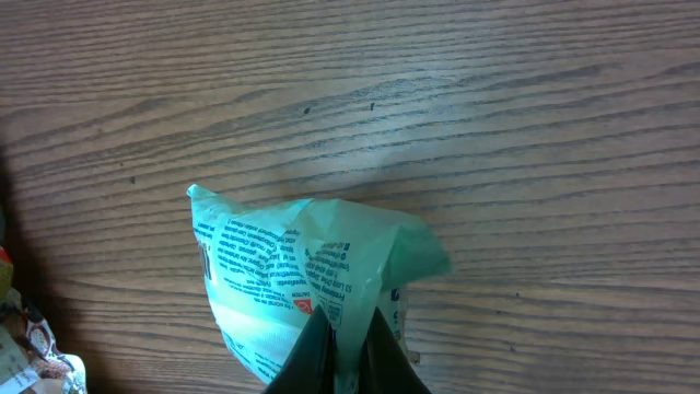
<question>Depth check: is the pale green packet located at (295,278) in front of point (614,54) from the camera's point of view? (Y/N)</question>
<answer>Y</answer>
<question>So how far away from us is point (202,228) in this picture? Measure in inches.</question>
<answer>around 5.0 inches</answer>
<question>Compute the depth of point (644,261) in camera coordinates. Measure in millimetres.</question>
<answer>around 193 millimetres</answer>
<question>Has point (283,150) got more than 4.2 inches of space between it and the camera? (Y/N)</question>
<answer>Y</answer>
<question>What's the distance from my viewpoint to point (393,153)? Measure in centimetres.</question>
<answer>around 20.9 centimetres</answer>
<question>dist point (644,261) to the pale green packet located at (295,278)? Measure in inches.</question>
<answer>around 8.0 inches</answer>
